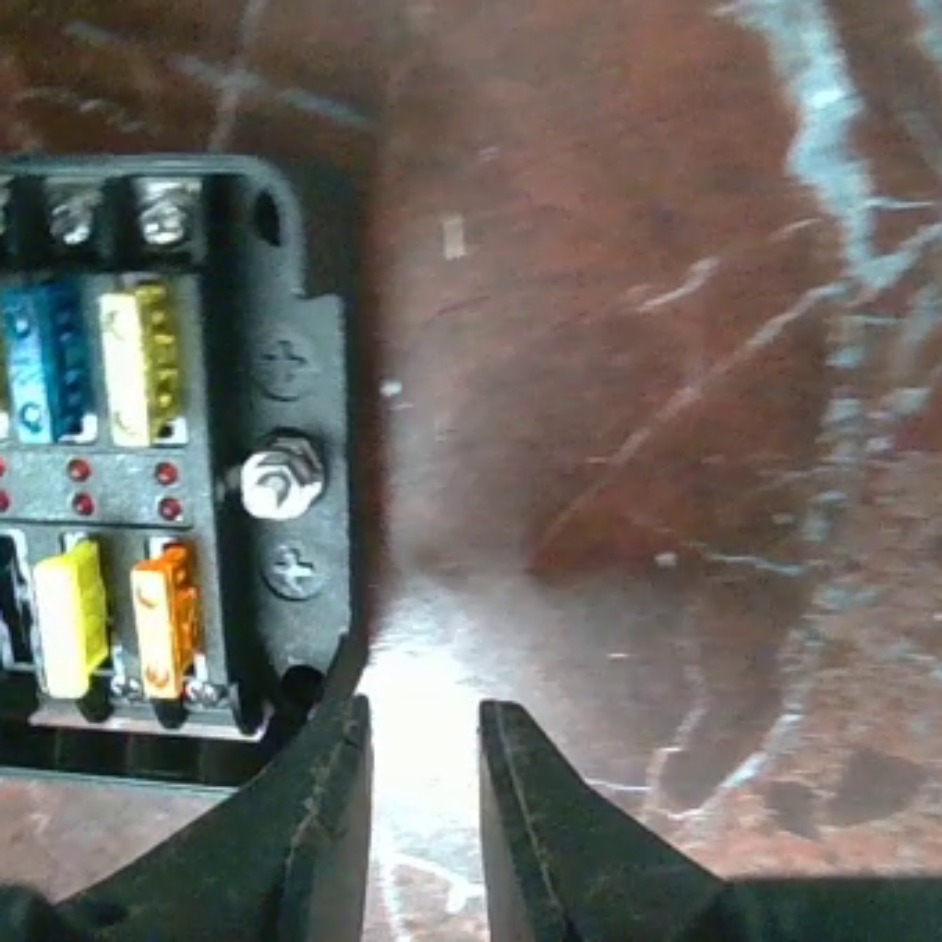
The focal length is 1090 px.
Q1. How far should I advance the hand so its fingertips are level with the yellow fuse at [70, 583]?
A1. 0.013 m

Q2. Which way is the yellow fuse at [70, 583], left or right of the gripper jaws?
[A] left
[B] right
A2. A

